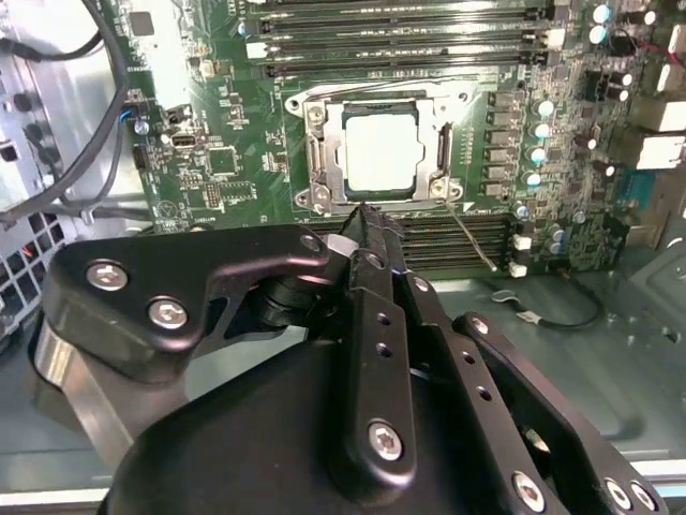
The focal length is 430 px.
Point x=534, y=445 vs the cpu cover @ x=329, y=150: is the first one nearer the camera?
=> Yes
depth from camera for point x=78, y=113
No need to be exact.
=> 25 centimetres
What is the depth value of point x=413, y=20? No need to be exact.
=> 21 centimetres
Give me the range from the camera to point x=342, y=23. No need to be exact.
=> 21 centimetres
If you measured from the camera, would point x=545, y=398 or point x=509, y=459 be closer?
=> Point x=509, y=459
